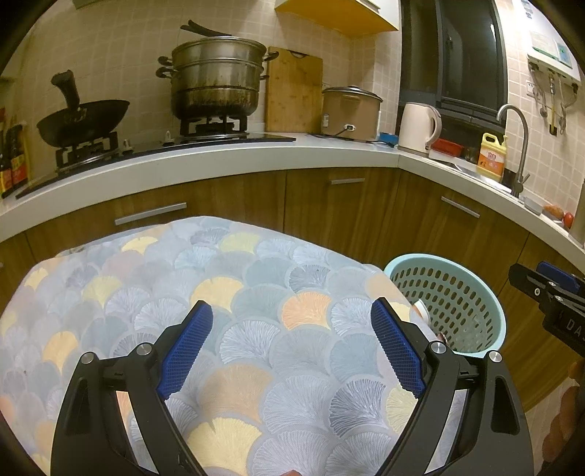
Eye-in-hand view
Distance of pixel (446,93) from the lens?
[1] 27.9cm
[2] 40.4cm
[3] 58.6cm
[4] 84.9cm
[4]

Estimate the distance between the camera and pixel (207,349).
[1] 8.8cm
[2] 16.3cm
[2]

Which is at a greater distance from the camera, pixel (453,137) or pixel (121,293)?
[1] pixel (121,293)
[2] pixel (453,137)
[2]

